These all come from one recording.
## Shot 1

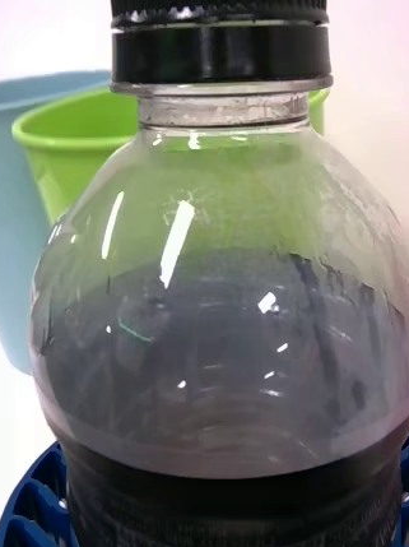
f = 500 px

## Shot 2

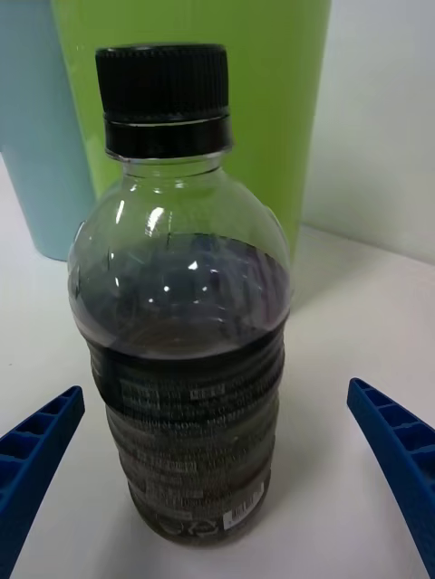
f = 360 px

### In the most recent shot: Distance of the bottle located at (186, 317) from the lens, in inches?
3.4

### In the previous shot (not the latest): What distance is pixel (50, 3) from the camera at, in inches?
22.2

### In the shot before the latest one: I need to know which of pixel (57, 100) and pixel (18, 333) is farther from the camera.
pixel (18, 333)

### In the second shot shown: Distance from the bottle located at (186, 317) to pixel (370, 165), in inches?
13.5

